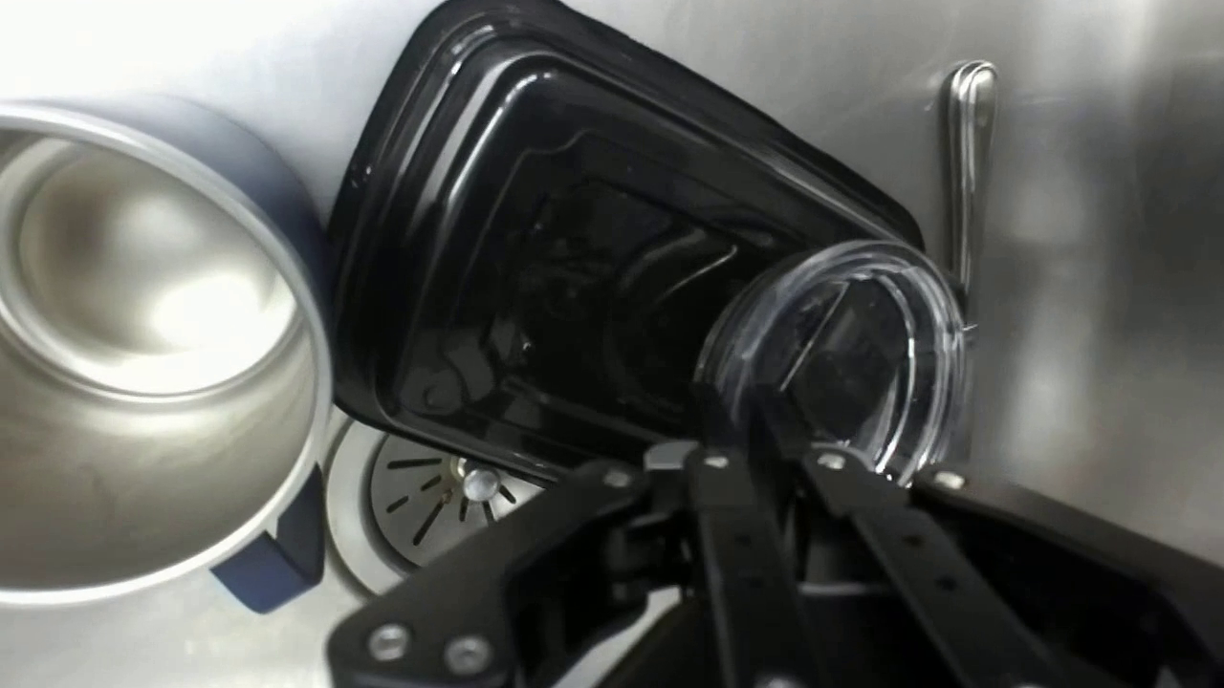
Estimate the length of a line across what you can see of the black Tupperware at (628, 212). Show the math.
Actual size ~ 13.6 cm
Edge pixels: (496, 462), (700, 77)
Size in pixels = sqrt((700 - 496)**2 + (462 - 77)**2) = 436 px
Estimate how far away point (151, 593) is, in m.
0.234
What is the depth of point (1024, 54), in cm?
27.2
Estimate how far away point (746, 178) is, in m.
0.200
